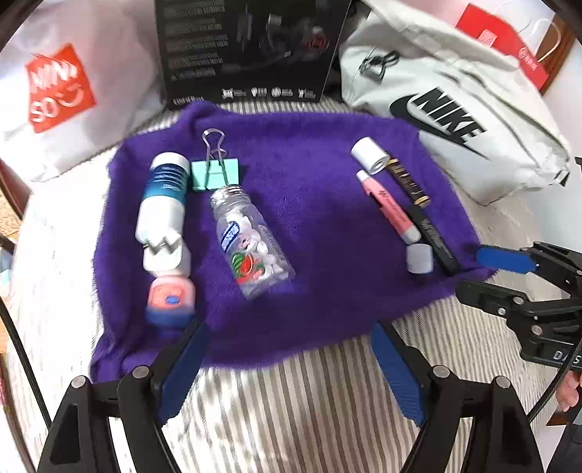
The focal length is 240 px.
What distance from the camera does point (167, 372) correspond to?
0.206 ft

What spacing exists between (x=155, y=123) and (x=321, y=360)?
1.069 ft

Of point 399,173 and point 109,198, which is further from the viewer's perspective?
point 399,173

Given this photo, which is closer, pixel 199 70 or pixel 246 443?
pixel 246 443

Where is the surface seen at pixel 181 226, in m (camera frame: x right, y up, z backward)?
(-0.083, 0.009, -0.169)

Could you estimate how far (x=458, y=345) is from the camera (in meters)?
0.179

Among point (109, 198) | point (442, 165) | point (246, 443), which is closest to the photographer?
point (246, 443)

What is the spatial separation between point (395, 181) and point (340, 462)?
28.0 centimetres

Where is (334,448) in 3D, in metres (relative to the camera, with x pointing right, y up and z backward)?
(0.033, -0.158, -0.127)

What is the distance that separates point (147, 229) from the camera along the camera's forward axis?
149 millimetres

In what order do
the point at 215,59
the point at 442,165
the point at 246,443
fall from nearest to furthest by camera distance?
the point at 246,443
the point at 215,59
the point at 442,165

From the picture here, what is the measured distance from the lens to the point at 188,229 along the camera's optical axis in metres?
0.188

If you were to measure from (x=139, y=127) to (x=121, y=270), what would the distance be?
211mm

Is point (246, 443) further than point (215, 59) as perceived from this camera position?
No

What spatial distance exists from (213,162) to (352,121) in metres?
0.161

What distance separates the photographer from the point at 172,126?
19.7 cm

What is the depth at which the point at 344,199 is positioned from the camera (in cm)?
22.6

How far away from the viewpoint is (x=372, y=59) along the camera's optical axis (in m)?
0.240

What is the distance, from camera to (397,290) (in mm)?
190

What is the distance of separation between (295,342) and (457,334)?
173 millimetres

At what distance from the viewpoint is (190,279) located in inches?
6.69

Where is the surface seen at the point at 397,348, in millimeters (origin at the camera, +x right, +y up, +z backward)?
(42, -43, -80)

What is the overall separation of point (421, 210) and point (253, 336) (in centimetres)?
20.1
